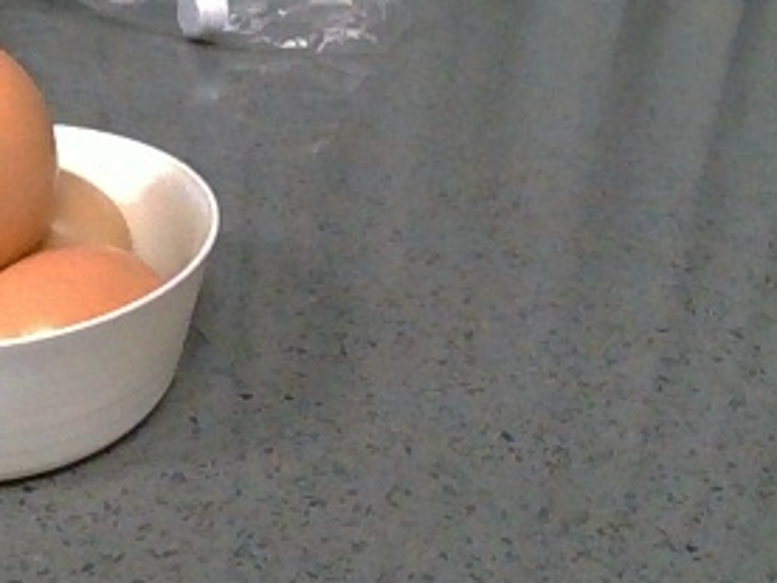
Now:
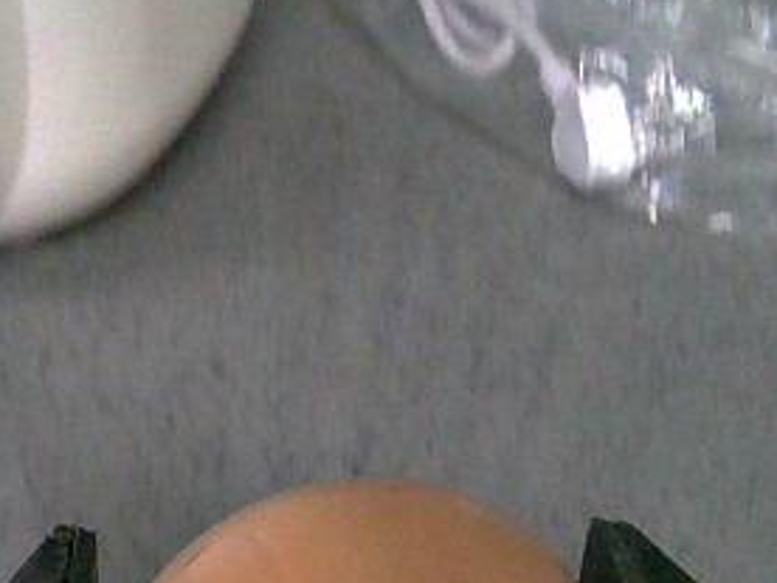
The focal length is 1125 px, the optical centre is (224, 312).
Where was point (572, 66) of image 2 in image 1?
out of view
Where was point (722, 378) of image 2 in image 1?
[295, 106]
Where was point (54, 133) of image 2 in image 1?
out of view
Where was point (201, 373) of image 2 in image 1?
out of view
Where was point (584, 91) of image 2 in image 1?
out of view
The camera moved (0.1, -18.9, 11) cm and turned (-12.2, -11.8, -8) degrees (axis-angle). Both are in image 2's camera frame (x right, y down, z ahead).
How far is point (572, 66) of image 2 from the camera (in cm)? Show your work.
In image 1: out of view, so can't triangulate
Estimated depth ≈ 37.5 cm
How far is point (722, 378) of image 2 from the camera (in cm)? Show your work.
In image 1: (295, 106)
Lens distortion: small
With the camera's turn undone = (295, 106) rotated by (12.2, 11.8, 8) degrees = (597, -139)
Disparity in y = -139 - 378 = -517 px
Pixels from centre = -139 - 312 = -451 px
Depth = (focal length * move down - pixels from centre * move ahead) / disparity = (1125 * (-18.9) - (-451) * 11) / (-517) = (-21262.5 - (-4961)) / (-517) = -16301.5 / (-517) = 31.5 cm
